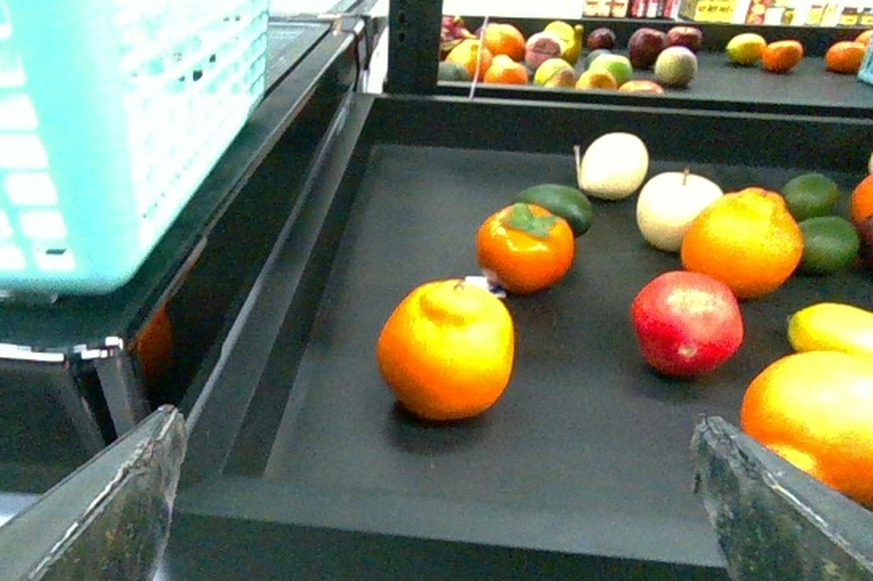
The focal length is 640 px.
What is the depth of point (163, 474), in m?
0.091
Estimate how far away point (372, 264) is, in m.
0.672
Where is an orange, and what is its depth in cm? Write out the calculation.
Location: (446, 348)
Opposite edges: (440, 279), (453, 421)
Apparent span = √((453 − 440)² + (421 − 279)²) = 143 px
True span ≈ 10.1 cm
Distance = focal length × true span / apparent span = 640 × 10.1 / 143 = 45.2 cm
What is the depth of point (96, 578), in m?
0.075
